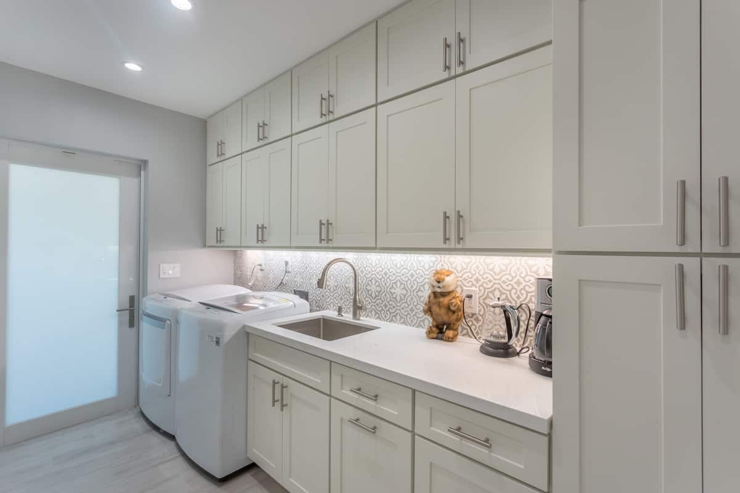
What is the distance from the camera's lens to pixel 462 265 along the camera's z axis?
5.81 ft

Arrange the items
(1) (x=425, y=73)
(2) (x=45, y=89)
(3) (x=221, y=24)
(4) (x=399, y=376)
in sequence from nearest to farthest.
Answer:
(4) (x=399, y=376) < (1) (x=425, y=73) < (3) (x=221, y=24) < (2) (x=45, y=89)

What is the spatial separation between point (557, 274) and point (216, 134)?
2996 millimetres

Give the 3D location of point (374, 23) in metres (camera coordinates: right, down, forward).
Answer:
(0.02, -1.15, 1.77)

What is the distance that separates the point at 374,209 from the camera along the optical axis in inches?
69.4

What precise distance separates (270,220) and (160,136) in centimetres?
138

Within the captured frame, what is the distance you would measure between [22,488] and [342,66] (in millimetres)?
2962

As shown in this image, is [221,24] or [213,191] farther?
[213,191]

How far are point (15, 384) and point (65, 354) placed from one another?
0.30 meters

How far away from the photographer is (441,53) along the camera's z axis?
4.90 feet

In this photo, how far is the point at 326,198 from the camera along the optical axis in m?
2.02

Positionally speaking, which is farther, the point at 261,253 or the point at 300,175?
the point at 261,253

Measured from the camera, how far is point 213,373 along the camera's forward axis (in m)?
1.95

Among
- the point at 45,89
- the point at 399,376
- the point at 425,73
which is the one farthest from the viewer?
the point at 45,89

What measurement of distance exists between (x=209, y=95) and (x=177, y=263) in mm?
1417

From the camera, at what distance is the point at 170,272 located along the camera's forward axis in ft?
9.59

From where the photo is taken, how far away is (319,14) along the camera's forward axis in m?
1.74

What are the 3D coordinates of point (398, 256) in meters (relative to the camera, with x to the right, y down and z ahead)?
(0.17, 0.06, 2.04)

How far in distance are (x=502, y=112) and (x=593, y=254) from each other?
2.34 feet

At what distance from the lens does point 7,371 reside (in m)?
2.31

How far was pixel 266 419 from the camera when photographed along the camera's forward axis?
1877 millimetres

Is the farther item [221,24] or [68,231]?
[68,231]

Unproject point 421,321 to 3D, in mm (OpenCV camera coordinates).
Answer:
(291, 423, 1938)
